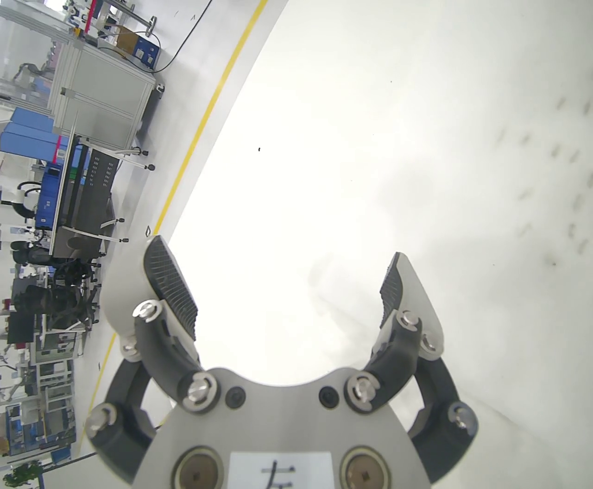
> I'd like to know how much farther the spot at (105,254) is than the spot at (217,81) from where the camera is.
1.74 m
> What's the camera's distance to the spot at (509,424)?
0.12 m
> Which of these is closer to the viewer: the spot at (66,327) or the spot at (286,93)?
The spot at (286,93)
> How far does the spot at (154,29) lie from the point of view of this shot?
2.83 m
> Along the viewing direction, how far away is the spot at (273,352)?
0.24 m
